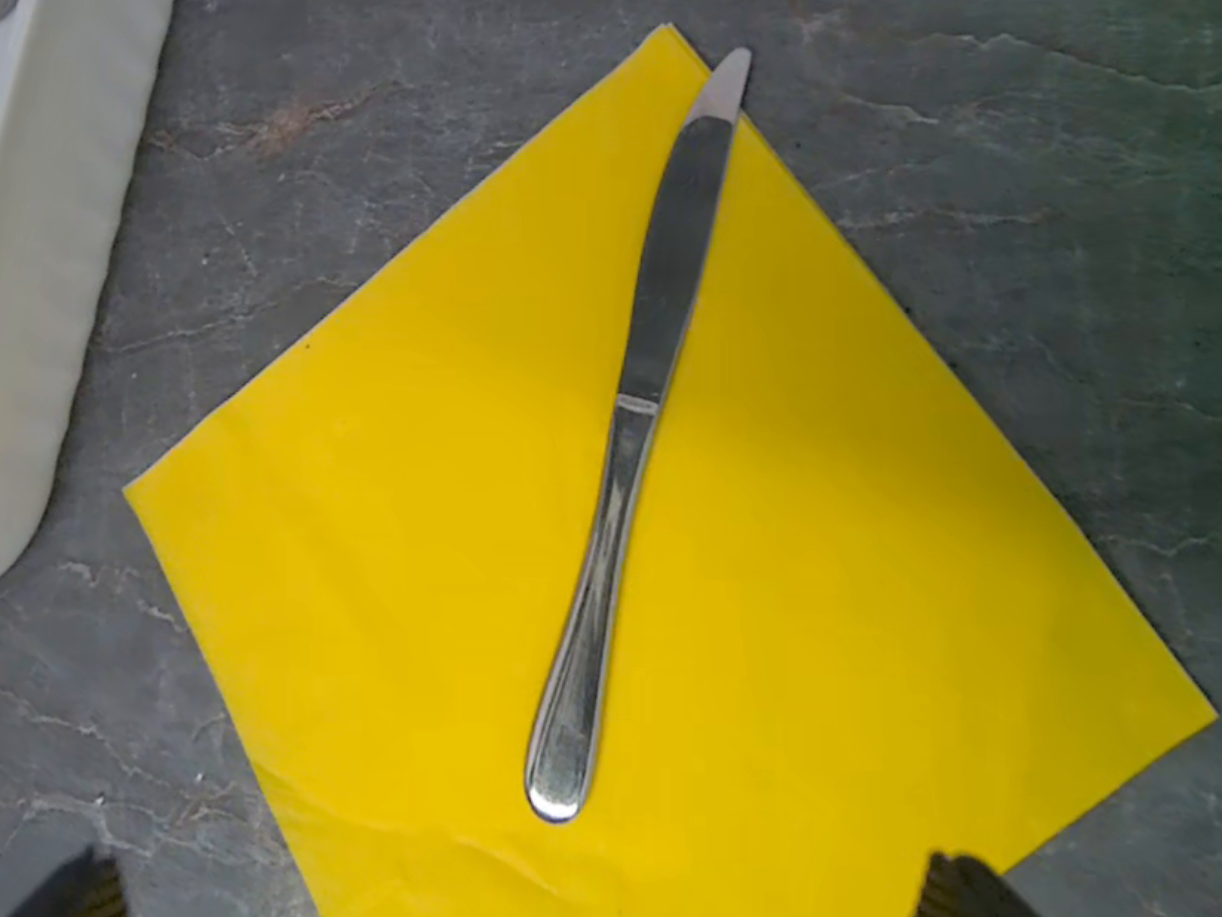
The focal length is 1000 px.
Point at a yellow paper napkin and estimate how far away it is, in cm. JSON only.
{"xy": [774, 721], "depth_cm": 23.4}
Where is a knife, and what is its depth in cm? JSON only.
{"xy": [633, 442], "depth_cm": 25.4}
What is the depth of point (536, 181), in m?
0.28
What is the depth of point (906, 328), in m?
0.24
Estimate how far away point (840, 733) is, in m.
0.23
